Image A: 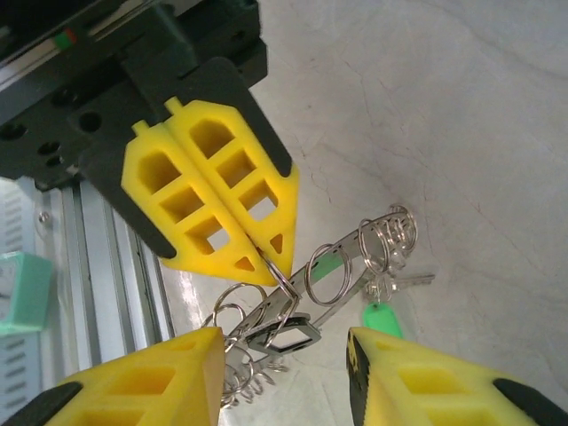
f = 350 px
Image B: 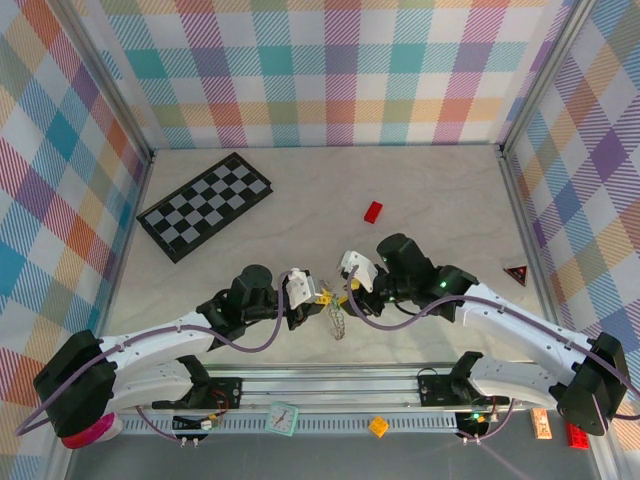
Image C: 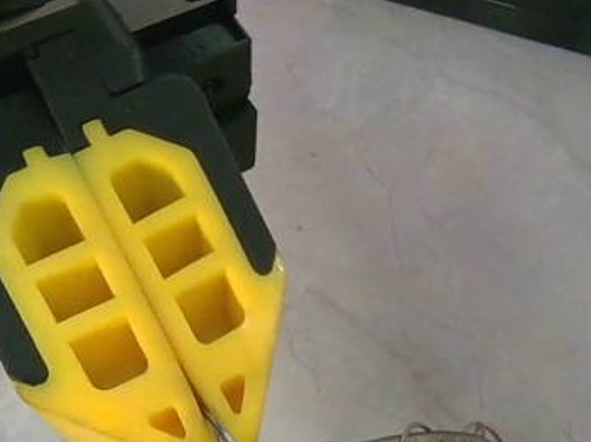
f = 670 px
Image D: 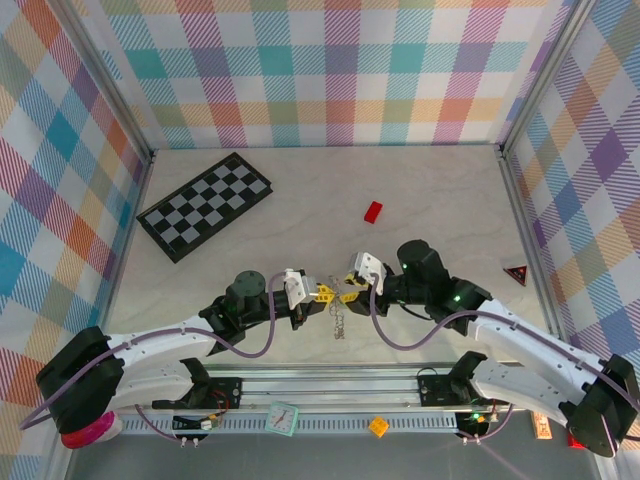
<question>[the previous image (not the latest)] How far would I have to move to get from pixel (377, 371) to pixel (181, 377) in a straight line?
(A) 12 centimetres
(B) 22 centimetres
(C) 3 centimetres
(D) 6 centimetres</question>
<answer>B</answer>
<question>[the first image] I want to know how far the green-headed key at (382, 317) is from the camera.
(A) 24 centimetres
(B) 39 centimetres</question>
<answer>A</answer>
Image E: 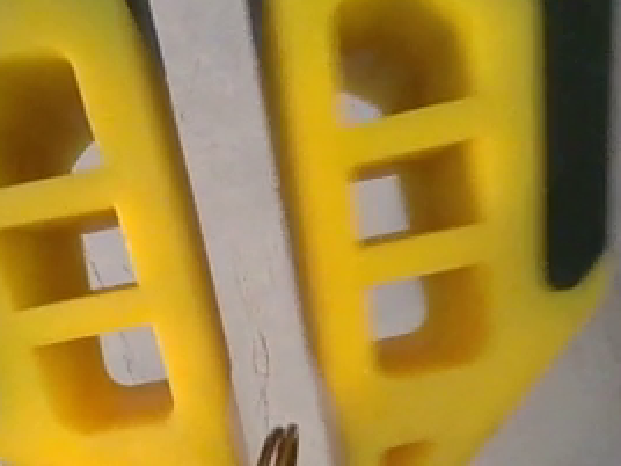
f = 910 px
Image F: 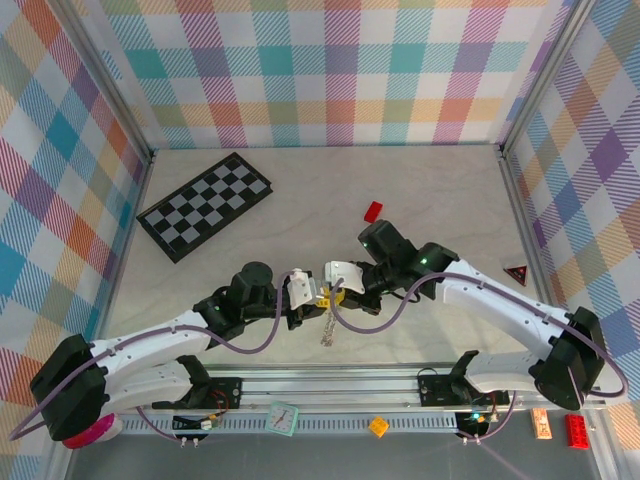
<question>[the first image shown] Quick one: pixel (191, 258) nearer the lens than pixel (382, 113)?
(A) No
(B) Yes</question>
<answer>B</answer>
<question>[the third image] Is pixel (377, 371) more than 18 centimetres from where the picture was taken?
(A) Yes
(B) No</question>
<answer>A</answer>
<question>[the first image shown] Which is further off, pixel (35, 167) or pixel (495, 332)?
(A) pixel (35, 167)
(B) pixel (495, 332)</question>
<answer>B</answer>
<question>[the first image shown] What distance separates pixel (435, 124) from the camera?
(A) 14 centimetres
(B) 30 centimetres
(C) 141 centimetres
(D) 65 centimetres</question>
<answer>B</answer>
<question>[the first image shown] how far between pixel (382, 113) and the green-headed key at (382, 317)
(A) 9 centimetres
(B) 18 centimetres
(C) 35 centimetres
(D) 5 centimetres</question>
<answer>B</answer>
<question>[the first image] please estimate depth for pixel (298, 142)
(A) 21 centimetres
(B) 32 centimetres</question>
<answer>B</answer>
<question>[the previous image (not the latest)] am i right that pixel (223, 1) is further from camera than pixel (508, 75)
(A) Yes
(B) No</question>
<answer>A</answer>
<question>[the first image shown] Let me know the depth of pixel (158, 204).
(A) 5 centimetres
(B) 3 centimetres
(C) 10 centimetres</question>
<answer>C</answer>
